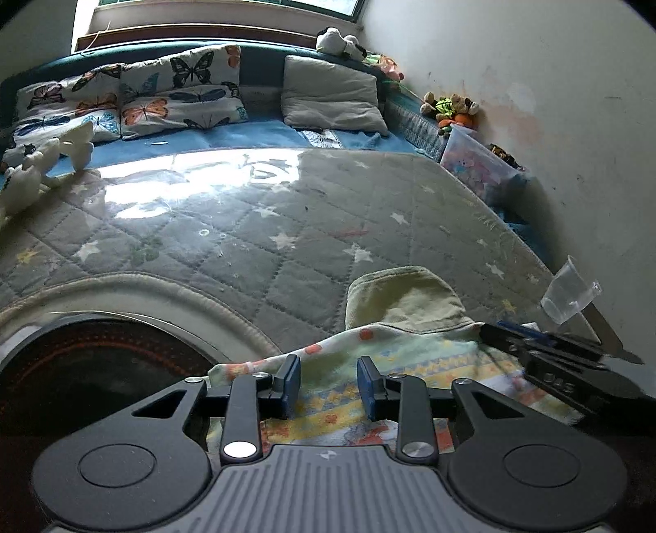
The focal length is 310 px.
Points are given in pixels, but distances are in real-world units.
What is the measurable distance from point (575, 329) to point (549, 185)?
1.276 metres

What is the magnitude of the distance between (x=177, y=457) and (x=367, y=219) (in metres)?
0.312

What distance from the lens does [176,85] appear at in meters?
1.030

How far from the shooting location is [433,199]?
42.9 cm

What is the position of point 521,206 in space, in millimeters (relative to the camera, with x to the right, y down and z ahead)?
(1021, -436, 1358)

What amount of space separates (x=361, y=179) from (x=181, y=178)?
9.15 inches

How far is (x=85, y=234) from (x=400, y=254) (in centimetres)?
31.3

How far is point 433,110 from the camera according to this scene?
150.4 centimetres

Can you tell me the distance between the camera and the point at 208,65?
1064 mm

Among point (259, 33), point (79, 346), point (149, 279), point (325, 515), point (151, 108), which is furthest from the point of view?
point (259, 33)

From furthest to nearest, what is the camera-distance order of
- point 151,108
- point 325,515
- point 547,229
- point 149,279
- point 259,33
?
point 259,33 → point 547,229 → point 151,108 → point 149,279 → point 325,515

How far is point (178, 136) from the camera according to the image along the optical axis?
1015mm

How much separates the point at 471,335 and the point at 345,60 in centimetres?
187.7

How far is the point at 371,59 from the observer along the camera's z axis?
5.350ft

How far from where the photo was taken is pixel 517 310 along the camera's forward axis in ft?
1.024

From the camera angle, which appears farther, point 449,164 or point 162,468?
point 449,164

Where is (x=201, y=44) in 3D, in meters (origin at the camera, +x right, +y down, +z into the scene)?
(-0.647, -1.210, 1.049)

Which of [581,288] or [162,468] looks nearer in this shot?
[162,468]

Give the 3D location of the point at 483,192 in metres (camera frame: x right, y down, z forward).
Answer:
(0.742, -0.463, 1.295)

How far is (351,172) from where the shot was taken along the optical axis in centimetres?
40.6

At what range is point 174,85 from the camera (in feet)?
3.362

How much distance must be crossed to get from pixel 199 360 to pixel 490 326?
0.737ft

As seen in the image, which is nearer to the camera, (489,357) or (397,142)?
(489,357)
